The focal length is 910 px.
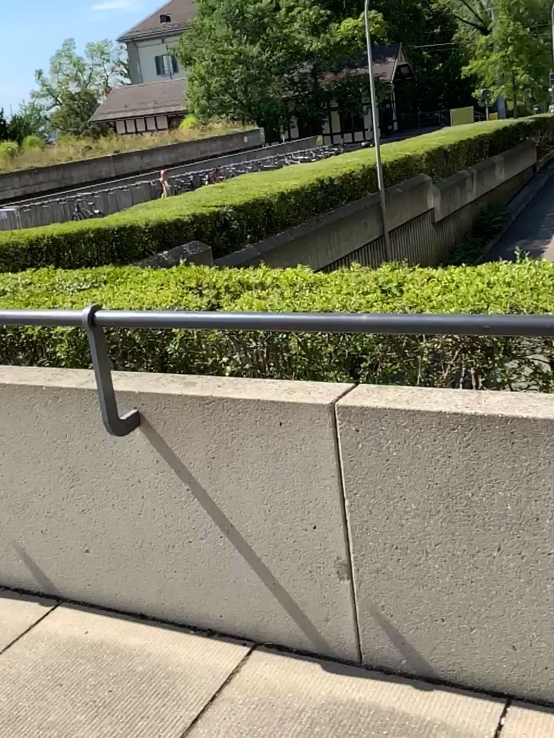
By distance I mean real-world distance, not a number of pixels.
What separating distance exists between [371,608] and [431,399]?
2.17ft

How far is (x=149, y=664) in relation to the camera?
273 cm

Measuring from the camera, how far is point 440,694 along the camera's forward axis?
2506mm

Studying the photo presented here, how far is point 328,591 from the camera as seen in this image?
2641 millimetres

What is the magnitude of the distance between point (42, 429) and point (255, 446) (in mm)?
781

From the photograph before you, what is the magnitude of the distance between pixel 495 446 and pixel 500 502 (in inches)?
5.8

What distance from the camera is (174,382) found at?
269cm

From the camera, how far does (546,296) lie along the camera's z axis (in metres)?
3.09

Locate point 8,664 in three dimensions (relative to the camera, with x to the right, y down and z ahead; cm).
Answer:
(-81, 88, 278)

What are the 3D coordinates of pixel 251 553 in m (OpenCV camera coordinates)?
(-0.07, 0.54, 2.72)

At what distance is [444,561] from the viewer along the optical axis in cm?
244

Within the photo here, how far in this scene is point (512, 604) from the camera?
240cm

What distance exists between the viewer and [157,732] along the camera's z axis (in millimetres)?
2432

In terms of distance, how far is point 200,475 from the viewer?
107 inches

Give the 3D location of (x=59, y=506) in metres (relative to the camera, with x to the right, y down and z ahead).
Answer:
(-0.72, 0.45, 3.02)
